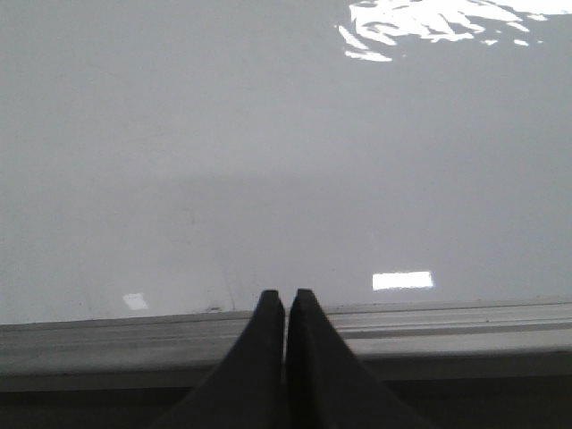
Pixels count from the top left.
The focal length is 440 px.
Camera-to-spot at pixel (67, 151) range?
[A] 11.9 centimetres
[B] 19.7 centimetres
B
Please tell me the depth of the spot at pixel (429, 301) as seen from the camera.
[A] 8.2 centimetres
[B] 35.3 centimetres
[C] 17.0 centimetres
[D] 3.9 centimetres
C
How far does the spot at pixel (257, 100) lie from the point of view of this shot?
[A] 18.7 centimetres
[B] 6.3 centimetres
[C] 10.9 centimetres
[D] 3.7 centimetres
A
What distance is the spot at pixel (356, 352) from the camera at?
[A] 16.5 centimetres
[B] 34.5 centimetres
A
